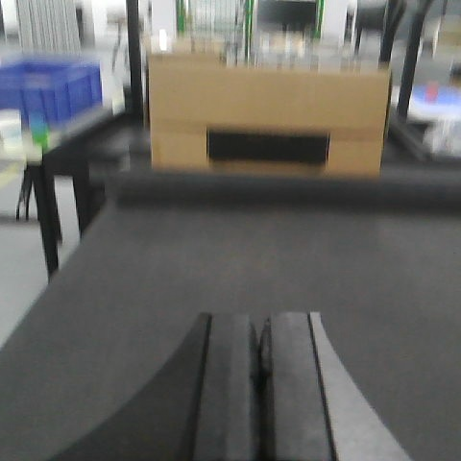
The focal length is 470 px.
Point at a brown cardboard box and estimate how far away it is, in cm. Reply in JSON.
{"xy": [196, 100], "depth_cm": 92.3}
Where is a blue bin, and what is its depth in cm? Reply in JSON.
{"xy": [61, 93], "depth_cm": 150.4}
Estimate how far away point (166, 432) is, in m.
0.070
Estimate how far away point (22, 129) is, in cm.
151.8
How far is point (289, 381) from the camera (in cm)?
8.4
